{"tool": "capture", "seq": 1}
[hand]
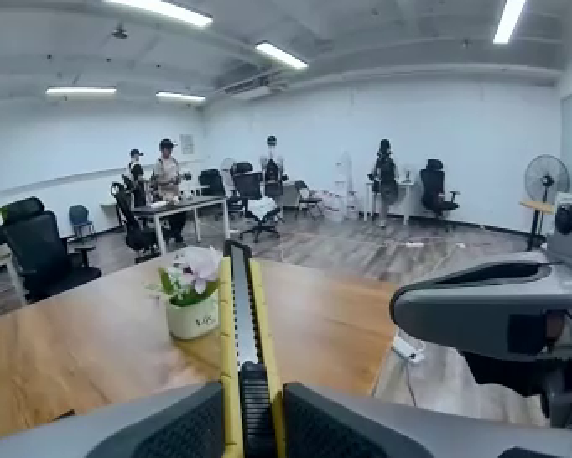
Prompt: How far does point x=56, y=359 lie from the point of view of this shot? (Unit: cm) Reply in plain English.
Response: It's 37 centimetres away.

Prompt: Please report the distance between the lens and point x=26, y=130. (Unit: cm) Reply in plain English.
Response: 320 centimetres from the camera.

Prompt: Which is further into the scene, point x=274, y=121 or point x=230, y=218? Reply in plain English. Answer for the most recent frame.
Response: Point x=274, y=121 is farther.

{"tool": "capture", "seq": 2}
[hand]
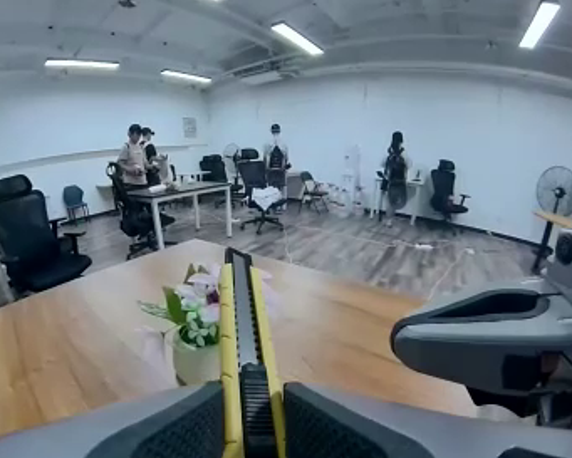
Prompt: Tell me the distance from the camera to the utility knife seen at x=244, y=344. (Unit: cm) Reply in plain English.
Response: Looks like 11 centimetres.

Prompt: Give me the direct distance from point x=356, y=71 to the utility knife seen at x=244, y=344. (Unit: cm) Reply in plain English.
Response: ~586 centimetres

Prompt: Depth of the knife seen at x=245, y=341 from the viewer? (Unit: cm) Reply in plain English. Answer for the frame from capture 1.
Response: 11 centimetres from the camera.

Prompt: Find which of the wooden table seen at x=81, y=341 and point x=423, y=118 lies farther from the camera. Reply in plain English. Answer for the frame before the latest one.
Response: Point x=423, y=118.

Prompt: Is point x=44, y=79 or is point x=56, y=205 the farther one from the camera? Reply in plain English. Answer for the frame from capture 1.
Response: I'd go with point x=56, y=205.

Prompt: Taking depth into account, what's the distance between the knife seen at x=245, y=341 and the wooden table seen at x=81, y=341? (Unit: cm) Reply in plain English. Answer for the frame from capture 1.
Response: Around 60 centimetres.

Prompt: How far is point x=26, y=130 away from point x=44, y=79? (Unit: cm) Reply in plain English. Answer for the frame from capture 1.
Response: That's roughly 109 centimetres.

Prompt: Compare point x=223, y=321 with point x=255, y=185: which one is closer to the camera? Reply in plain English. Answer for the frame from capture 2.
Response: Point x=223, y=321, I think.

